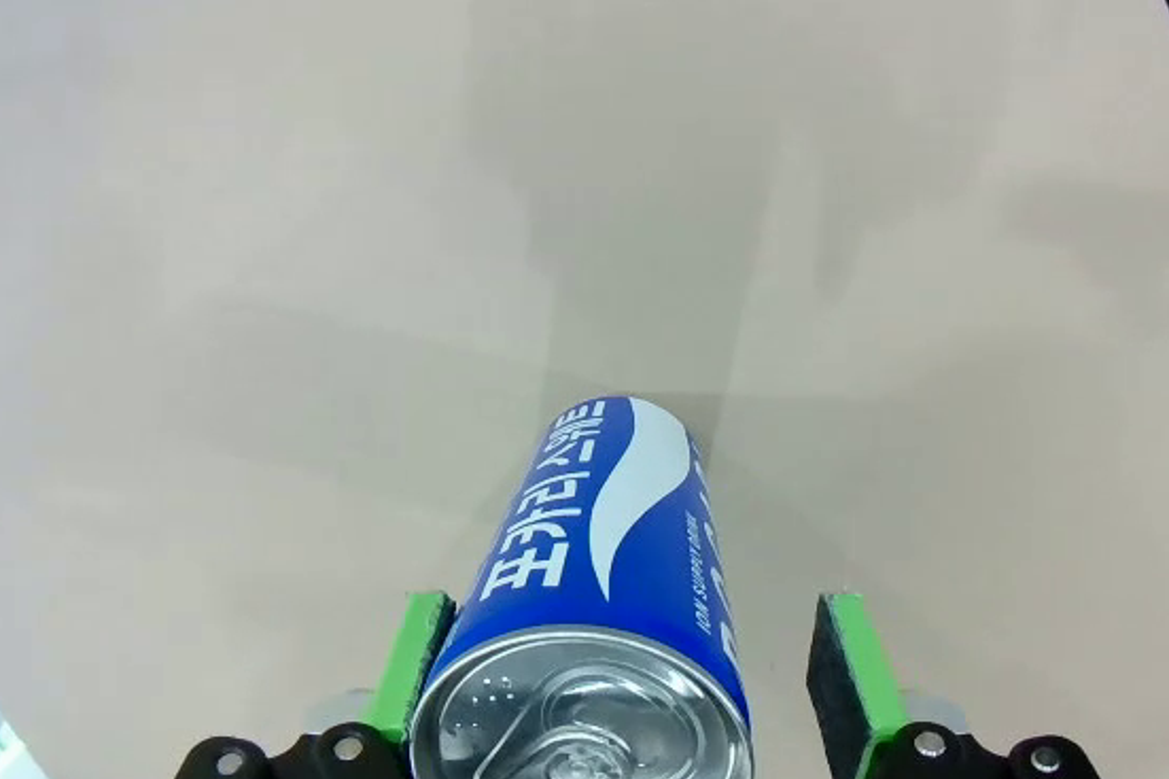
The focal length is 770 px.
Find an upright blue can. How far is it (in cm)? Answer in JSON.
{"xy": [601, 678], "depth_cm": 10.4}
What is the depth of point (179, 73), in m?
0.198
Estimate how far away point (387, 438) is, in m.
0.233
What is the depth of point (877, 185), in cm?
20.5
